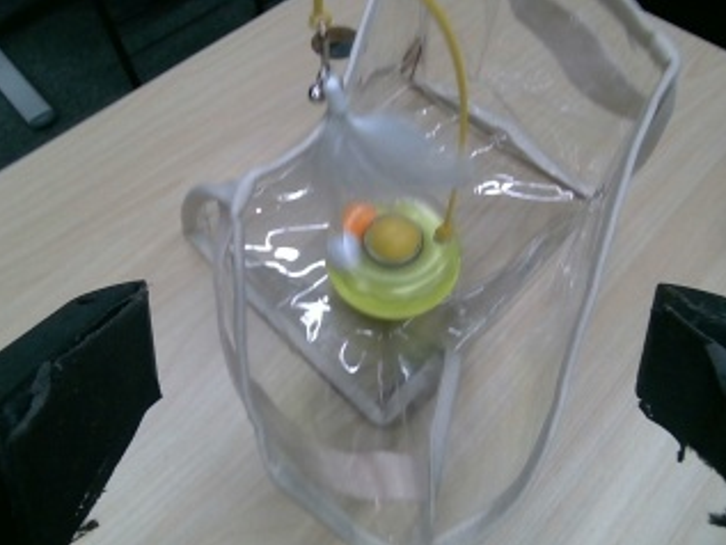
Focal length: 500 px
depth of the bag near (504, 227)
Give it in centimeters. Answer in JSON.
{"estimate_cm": 38.1}
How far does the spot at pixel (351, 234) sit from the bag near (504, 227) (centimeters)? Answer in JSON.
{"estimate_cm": 11.8}
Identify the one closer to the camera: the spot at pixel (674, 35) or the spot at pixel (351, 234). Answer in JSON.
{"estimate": "spot at pixel (351, 234)"}
